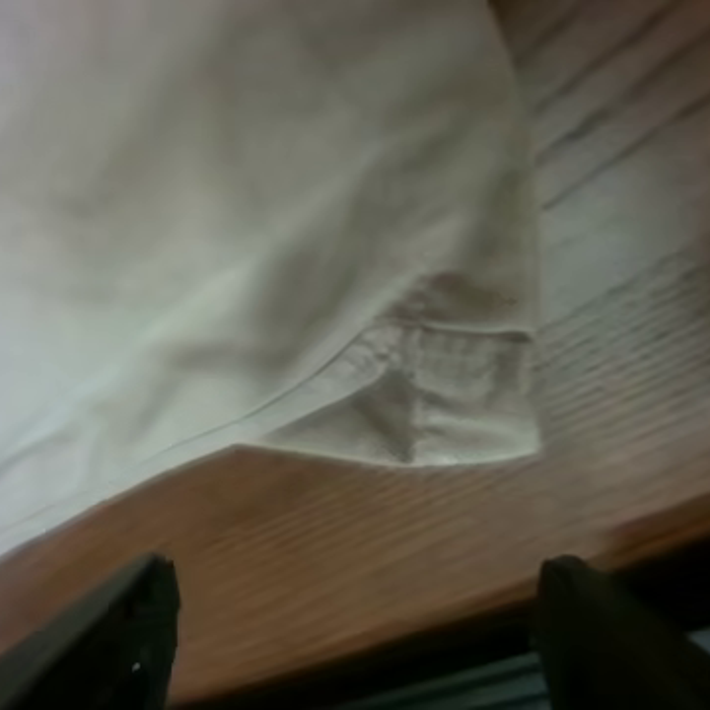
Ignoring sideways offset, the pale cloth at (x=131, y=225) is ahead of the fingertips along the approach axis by 7.2cm.
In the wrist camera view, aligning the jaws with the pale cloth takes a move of 5.1cm to the left and 3.7cm up.
